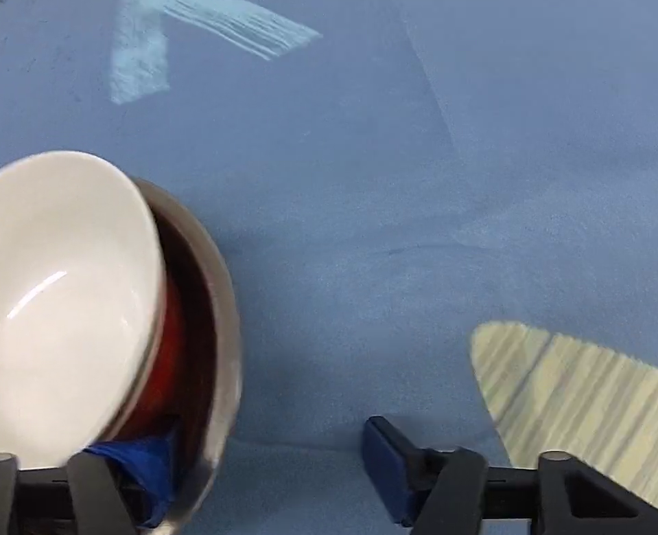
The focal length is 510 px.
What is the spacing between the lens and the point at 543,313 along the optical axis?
17.3 centimetres

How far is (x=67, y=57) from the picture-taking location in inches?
11.26

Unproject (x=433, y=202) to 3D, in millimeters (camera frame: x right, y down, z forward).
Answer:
(41, -26, 198)

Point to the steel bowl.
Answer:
[225,326]

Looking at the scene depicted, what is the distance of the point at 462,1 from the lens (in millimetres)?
242

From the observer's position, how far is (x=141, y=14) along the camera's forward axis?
0.943ft

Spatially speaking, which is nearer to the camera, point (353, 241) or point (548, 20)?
point (353, 241)

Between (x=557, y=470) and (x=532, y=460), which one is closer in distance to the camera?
(x=557, y=470)

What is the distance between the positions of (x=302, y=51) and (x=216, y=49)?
5.0cm

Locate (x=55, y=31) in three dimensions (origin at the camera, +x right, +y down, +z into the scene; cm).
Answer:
(-19.3, -17.6, 30.5)

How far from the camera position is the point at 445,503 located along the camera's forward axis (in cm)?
7.3

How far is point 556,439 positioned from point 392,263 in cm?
8.8

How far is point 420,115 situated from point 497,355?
0.353 feet

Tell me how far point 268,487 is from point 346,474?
0.028 meters

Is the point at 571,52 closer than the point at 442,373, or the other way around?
the point at 442,373

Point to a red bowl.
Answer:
[169,361]

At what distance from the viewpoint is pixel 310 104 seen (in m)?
0.227

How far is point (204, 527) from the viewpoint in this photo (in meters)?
0.162

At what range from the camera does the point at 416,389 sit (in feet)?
0.562
